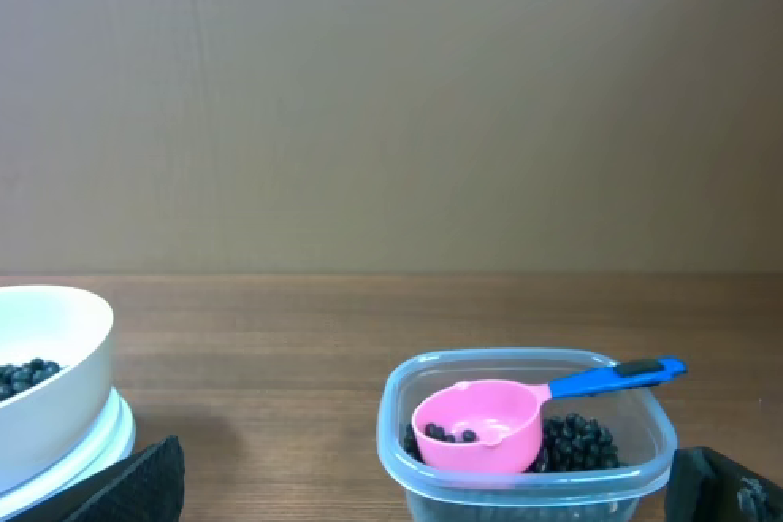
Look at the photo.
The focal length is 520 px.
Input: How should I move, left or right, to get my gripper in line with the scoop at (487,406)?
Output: right
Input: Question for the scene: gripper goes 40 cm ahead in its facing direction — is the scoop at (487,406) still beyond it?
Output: no
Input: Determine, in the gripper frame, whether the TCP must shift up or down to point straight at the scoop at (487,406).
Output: down
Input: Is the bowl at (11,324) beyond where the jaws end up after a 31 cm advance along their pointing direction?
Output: no
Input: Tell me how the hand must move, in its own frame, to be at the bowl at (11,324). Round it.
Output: left by 30 cm; down by 10 cm; forward by 24 cm
